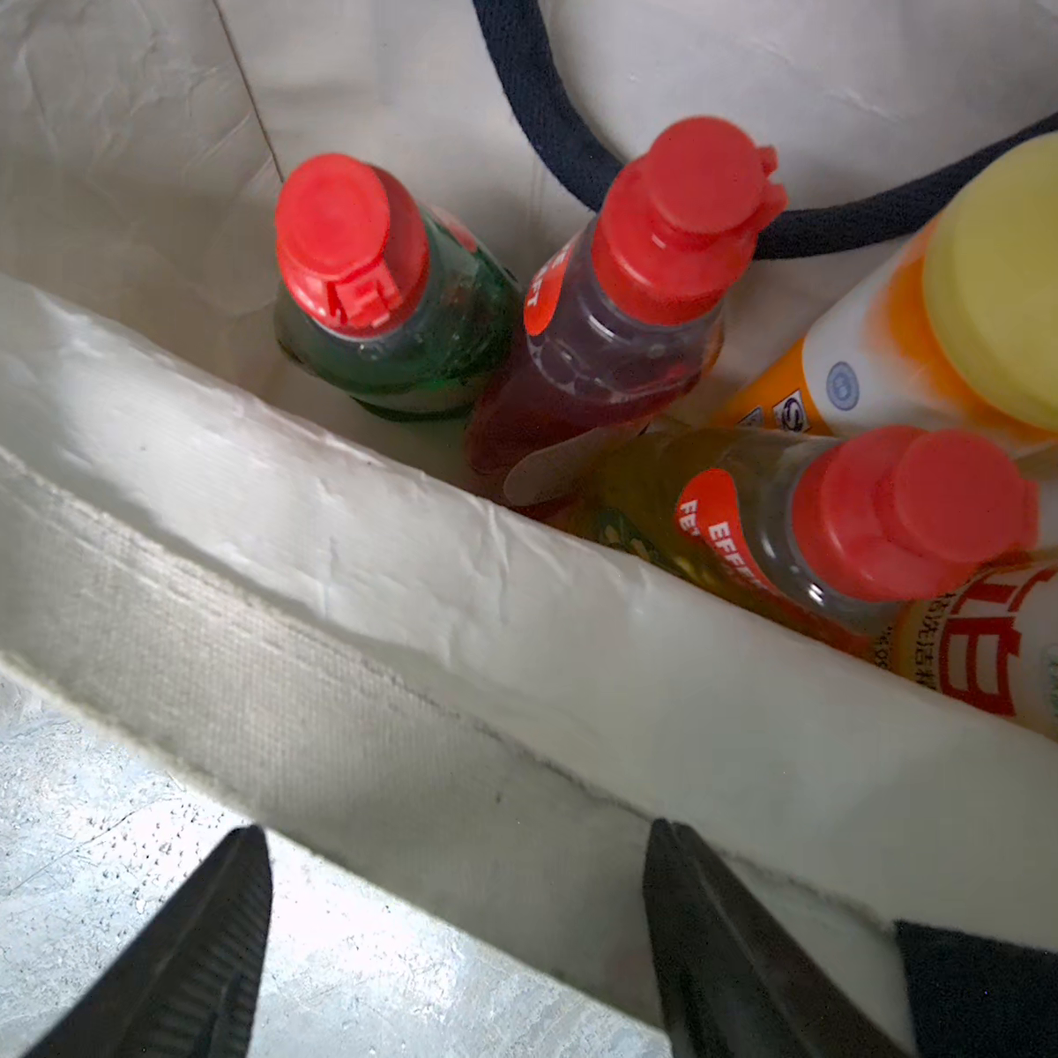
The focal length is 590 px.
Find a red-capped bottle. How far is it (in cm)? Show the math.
Position in the image: (621, 336)
Opposite edges: (552, 257), (699, 378)
Size in pixels = sqrt((699 - 552)**2 + (378 - 257)**2) = 190 px
True size ~ 4.7 cm
Distance = focal length * true size / size in pixels = 590 * 4.7 / 190 = 14.6 cm
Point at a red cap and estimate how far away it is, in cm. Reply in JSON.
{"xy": [915, 501], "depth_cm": 9.7}
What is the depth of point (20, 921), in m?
0.280
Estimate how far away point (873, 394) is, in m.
0.138
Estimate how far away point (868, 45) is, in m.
0.146
